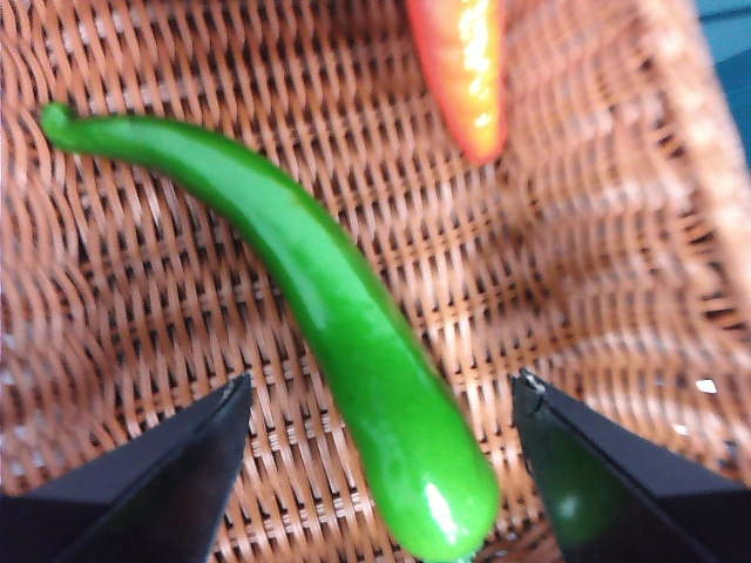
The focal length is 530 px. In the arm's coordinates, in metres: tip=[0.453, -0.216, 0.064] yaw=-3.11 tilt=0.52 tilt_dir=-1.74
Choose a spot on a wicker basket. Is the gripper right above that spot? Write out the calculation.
Wicker basket: at (142, 304)
Going straight down, the gripper lands at: (381, 388)
Error right in the image ≈ -0.071 m
Error up in the image ≈ 0.025 m
Image right, in the arm's axes = (cos(yaw), sin(yaw)) = (cos(-3.11), sin(-3.11)) = (-1.000, -0.032)
Image up, in the arm's axes = (-sin(yaw), cos(yaw)) = (0.032, -1.000)
Move = error right × image right + error up × image up = -0.071 × (-1.000, -0.032) + 0.025 × (0.032, -1.000) = (0.072, -0.023) m
Goal = tip + move = (0.453, -0.216) + (0.072, -0.023) = (0.525, -0.239) m
Length of the move = √(0.072² + (-0.023)²) = 0.076 m
Lined up (within 0.02 m)? 0.076 ≥ 0.02, so no
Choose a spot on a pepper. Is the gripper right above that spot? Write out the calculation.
Pepper: at (339, 318)
Going straight down, the gripper lands at: (381, 388)
Error right in the image ≈ -0.010 m
Error up in the image ≈ 0.018 m
Image right, in the arm's axes = (cos(yaw), sin(yaw)) = (cos(-3.11), sin(-3.11)) = (-1.000, -0.032)
Image up, in the arm's axes = (-sin(yaw), cos(yaw)) = (0.032, -1.000)
Move = error right × image right + error up × image up = -0.010 × (-1.000, -0.032) + 0.018 × (0.032, -1.000) = (0.011, -0.018) m
Goal = tip + move = (0.453, -0.216) + (0.011, -0.018) = (0.464, -0.234) m
Length of the move = √(0.011² + (-0.018)²) = 0.021 m
Lined up (within 0.02 m)? 0.021 ≥ 0.02, so no
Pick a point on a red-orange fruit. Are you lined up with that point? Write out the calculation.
Red-orange fruit: at (462, 69)
Going straight down, the gripper lands at: (381, 388)
Error right in the image ≈ 0.025 m
Error up in the image ≈ 0.090 m
Image right, in the arm's axes = (cos(yaw), sin(yaw)) = (cos(-3.11), sin(-3.11)) = (-1.000, -0.032)
Image up, in the arm's axes = (-sin(yaw), cos(yaw)) = (0.032, -1.000)
Move = error right × image right + error up × image up = 0.025 × (-1.000, -0.032) + 0.090 × (0.032, -1.000) = (-0.022, -0.091) m
Goal = tip + move = (0.453, -0.216) + (-0.022, -0.091) = (0.431, -0.307) m
Length of the move = √((-0.022)² + (-0.091)²) = 0.094 m
Lined up (within 0.02 m)? 0.094 ≥ 0.02, so no
